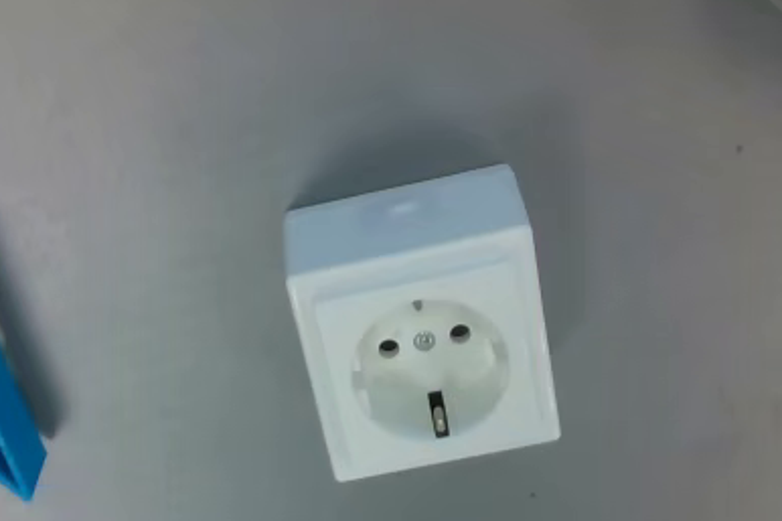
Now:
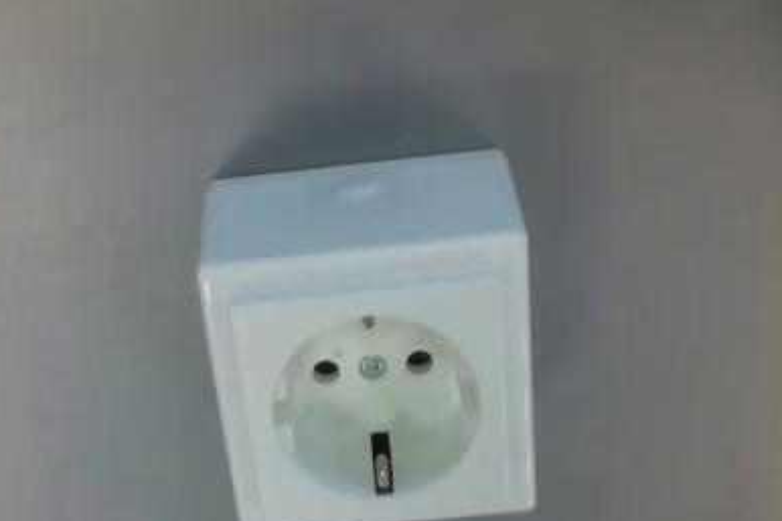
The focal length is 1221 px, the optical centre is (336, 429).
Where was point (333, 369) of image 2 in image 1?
[394, 346]
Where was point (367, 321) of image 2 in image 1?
[417, 305]
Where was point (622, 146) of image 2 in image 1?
[603, 151]
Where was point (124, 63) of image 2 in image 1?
[213, 130]
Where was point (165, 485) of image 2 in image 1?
[267, 456]
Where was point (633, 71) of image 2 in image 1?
[604, 93]
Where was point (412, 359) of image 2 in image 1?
[454, 332]
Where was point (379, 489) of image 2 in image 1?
[438, 433]
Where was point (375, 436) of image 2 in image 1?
[432, 394]
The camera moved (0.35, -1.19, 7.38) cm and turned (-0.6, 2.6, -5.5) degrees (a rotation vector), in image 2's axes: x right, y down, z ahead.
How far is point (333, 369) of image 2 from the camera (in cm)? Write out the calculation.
Match in image 1: (394, 346)
Lens distortion: small
Without the rotation = (394, 346) rotated by (0.6, -2.6, 5.5) degrees = (347, 337)
Shift in y = 337 - 369 = -32 px
Pixels from centre = 337 - 429 = -92 px
Depth = (focal length * move down - pixels from centre * move ahead) / shift = (1221 * (-1.19) - (-92) * 7.38) / (-32) = (-1452.99 - (-678.96)) / (-32) = -774.03 / (-32) = 24.2 cm
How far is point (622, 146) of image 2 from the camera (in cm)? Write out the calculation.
Match in image 1: (603, 151)
Lens distortion: small
Without the rotation = (603, 151) rotated by (0.6, -2.6, 5.5) degrees = (572, 164)
Shift in x = 572 - 622 = -50 px
Pixels from centre = 572 - 336 = 236 px
Depth = (focal length * move right - pixels from centre * move ahead) / shift = (1221 * 0.35 - 236 * 7.38) / (-50) = (427.35 - 1741.68) / (-50) = -1314.33 / (-50) = 26.3 cm
